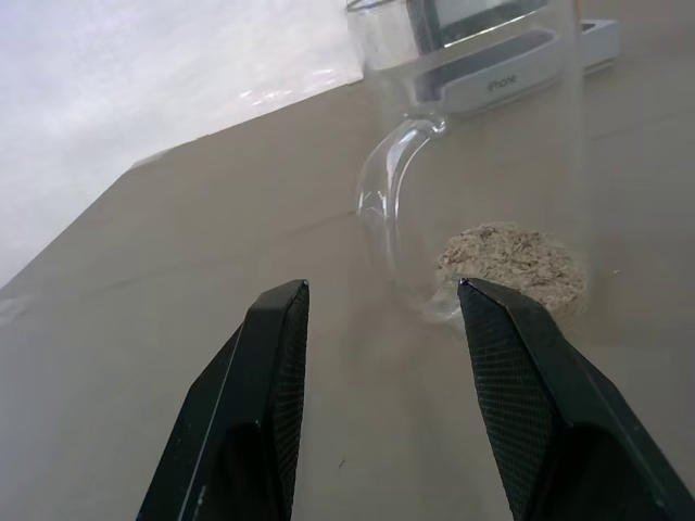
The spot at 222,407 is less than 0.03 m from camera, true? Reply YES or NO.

NO

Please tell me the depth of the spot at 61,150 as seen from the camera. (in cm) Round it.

around 78 cm

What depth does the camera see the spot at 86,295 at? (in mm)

around 383 mm

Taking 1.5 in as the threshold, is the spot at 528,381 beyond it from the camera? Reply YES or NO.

YES

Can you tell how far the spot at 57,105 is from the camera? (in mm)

around 743 mm

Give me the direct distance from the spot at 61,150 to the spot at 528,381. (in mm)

around 934 mm

